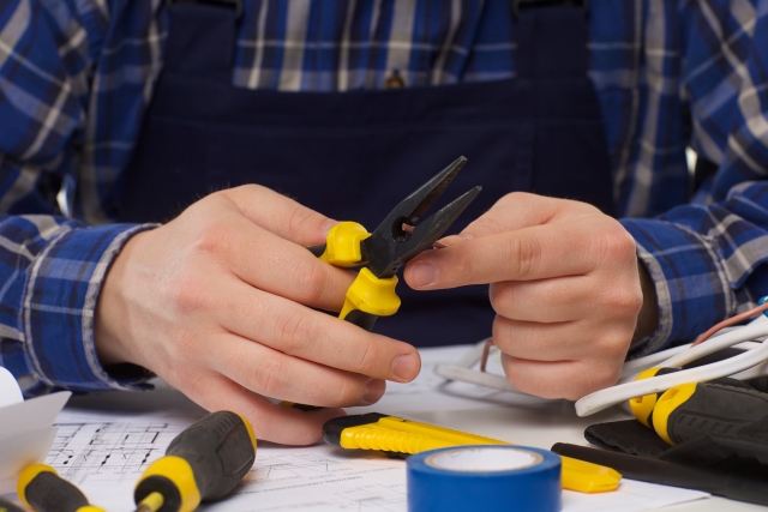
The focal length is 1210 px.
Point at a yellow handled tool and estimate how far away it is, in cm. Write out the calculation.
Location: (445, 437)
Edge pixels: (325, 422), (621, 477)
Size in the image = sqrt((621 - 325)**2 + (477 - 422)**2) = 301 px
Real size ~ 14.3 cm
Distance = focal length * real size / size in the image = 1210 * 14.3 / 301 = 57.5 cm
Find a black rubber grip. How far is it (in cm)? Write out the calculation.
Location: (216, 452)
Edge pixels: (215, 413), (216, 499)
Size in the image = sqrt((216 - 215)**2 + (499 - 413)**2) = 86 px
Real size ~ 3.7 cm
Distance = focal length * real size / size in the image = 1210 * 3.7 / 86 = 52.1 cm
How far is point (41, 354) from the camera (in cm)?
71.1
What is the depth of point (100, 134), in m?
0.940
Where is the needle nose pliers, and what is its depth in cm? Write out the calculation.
Location: (390, 246)
Edge pixels: (339, 317), (466, 158)
Size in the image = sqrt((466 - 339)**2 + (317 - 158)**2) = 203 px
Real size ~ 9.7 cm
Distance = focal length * real size / size in the image = 1210 * 9.7 / 203 = 57.8 cm
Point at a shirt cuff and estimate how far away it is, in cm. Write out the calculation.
Location: (75, 309)
Edge pixels: (70, 389), (78, 228)
Size in the image = sqrt((78 - 70)**2 + (389 - 228)**2) = 161 px
Real size ~ 9.4 cm
Distance = focal length * real size / size in the image = 1210 * 9.4 / 161 = 70.6 cm
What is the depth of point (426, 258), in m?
0.586
